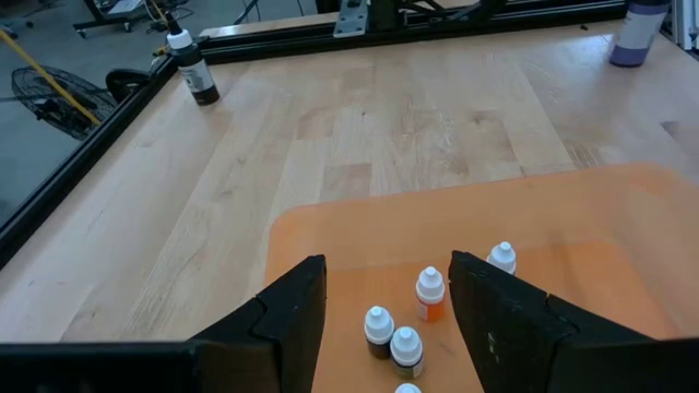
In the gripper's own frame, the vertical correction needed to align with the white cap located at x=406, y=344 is 82 millimeters down.
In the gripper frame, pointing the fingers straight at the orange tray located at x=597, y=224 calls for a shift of 174 millimeters to the right and 52 millimeters down.
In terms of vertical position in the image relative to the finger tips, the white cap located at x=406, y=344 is further down.
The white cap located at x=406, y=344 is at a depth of 189 millimeters.
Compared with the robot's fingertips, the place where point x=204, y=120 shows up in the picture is higher.
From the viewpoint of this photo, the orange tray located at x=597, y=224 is 264 millimeters away.
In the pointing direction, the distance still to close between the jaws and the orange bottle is 83 millimeters.
